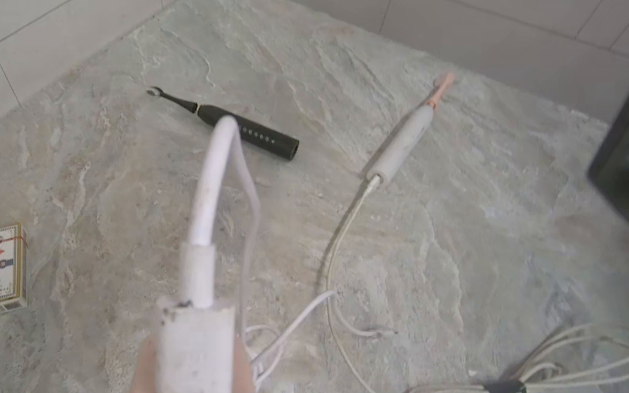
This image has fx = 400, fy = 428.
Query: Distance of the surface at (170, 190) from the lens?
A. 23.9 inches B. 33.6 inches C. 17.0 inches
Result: C
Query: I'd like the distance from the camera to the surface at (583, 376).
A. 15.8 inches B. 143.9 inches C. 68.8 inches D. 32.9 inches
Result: A
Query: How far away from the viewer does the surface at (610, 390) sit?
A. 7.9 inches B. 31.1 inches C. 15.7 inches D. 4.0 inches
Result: C
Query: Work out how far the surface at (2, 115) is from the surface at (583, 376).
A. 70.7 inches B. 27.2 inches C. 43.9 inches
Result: B
